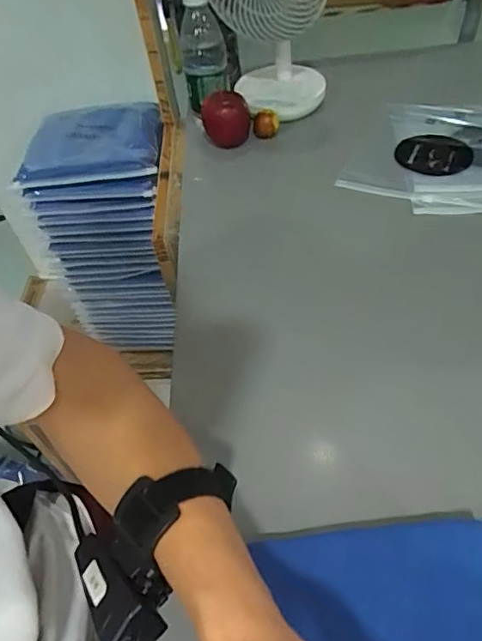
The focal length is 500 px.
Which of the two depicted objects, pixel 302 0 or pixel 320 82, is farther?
pixel 320 82

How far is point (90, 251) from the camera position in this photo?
741mm

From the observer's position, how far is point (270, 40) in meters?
0.66

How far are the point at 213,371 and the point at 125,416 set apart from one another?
306 millimetres

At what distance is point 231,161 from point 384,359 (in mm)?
331

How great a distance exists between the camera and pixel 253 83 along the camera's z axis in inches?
29.10

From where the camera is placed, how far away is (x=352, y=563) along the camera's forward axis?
1.087 ft

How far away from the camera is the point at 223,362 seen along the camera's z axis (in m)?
0.60

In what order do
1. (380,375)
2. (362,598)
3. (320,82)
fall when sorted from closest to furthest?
(362,598) → (380,375) → (320,82)

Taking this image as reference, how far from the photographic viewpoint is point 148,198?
675mm

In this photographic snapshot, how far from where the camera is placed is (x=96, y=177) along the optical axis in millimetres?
660

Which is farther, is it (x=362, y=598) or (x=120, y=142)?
(x=120, y=142)

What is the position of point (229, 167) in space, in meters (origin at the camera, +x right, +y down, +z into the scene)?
(-0.014, -0.200, 0.671)

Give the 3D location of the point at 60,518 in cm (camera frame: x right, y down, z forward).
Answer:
(-17.1, 18.9, 48.0)

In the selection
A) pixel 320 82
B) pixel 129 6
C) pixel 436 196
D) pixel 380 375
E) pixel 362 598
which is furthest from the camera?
pixel 320 82

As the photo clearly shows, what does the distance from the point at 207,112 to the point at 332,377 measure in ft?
1.28

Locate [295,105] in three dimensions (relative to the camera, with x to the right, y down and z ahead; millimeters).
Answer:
(78, -299, 711)

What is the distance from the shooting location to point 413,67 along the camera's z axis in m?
0.81

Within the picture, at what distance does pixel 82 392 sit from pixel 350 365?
0.31m

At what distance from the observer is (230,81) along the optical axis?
2.451ft

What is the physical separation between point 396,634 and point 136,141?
2.080 feet

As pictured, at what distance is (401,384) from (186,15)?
0.52 metres

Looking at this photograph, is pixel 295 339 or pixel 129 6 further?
pixel 129 6
